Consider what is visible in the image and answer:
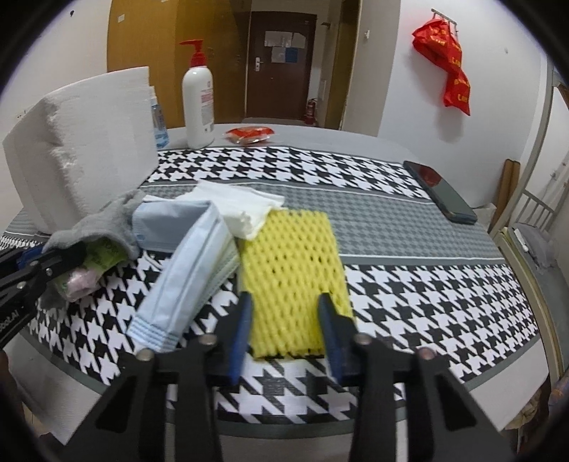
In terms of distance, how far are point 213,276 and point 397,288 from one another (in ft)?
0.450

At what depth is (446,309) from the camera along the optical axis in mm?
140

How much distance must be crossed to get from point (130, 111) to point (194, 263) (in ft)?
0.736

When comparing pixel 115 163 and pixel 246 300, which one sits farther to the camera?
pixel 115 163

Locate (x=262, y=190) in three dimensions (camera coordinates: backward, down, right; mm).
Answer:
(-235, -57, -25)

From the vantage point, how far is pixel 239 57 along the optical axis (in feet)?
6.940

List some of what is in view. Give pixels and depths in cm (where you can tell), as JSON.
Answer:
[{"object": "yellow foam net", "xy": [295, 263]}, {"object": "dark phone", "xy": [441, 193], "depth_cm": 26.5}, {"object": "houndstooth cloth", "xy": [426, 284], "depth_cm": 15.9}]

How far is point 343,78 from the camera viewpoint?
193.4 centimetres

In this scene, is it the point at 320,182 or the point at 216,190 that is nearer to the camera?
the point at 216,190

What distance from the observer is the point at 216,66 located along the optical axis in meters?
1.502

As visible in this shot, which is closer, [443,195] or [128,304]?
[128,304]

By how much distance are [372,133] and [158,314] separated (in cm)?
143.8

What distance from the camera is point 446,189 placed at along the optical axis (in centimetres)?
28.1

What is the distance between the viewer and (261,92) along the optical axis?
9.798ft

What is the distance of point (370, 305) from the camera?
0.472 feet

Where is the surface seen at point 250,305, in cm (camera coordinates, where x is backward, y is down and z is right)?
(-10.8, 3.3, -1.8)

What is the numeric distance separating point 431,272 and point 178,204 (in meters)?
0.218

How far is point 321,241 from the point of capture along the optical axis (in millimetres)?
155
